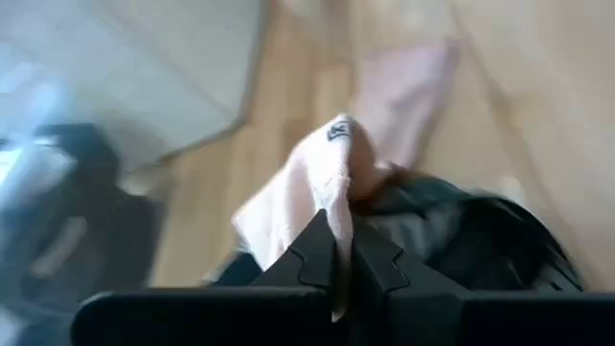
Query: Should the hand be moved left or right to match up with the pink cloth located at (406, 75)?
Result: Right
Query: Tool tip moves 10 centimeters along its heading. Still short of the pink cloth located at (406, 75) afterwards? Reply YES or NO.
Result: YES
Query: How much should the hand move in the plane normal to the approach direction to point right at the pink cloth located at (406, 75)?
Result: 7.6 centimeters right and 4.5 centimeters up
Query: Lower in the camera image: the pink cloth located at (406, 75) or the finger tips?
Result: The finger tips
